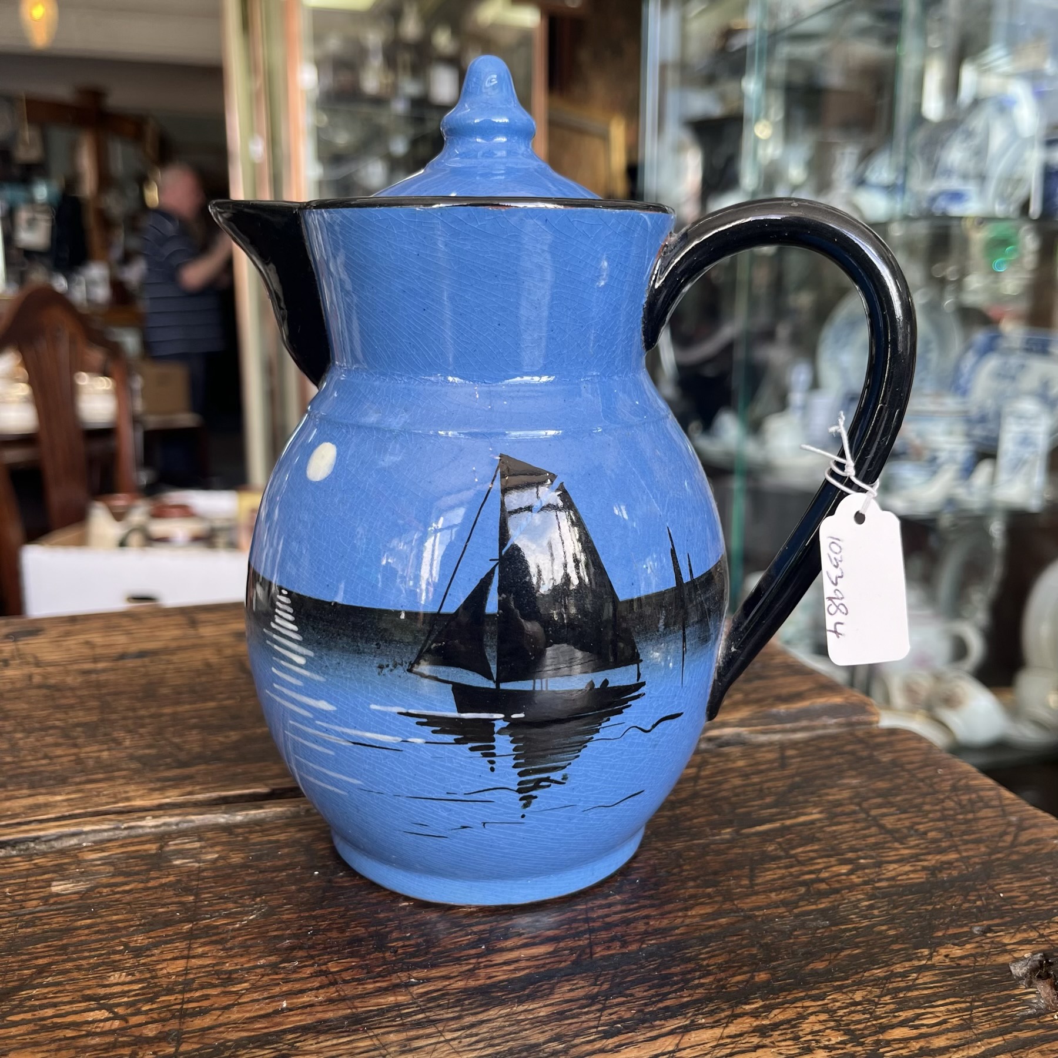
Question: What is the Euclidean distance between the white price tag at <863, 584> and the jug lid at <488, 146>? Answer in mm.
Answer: 131 mm

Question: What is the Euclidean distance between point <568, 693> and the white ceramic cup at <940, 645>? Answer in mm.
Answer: 610 mm

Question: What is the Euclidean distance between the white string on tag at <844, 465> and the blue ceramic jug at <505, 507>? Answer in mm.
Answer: 83 mm

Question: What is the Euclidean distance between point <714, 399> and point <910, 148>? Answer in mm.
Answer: 266 mm

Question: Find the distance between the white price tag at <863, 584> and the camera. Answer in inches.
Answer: 13.6 in

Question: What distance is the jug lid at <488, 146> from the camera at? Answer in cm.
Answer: 33.3 cm

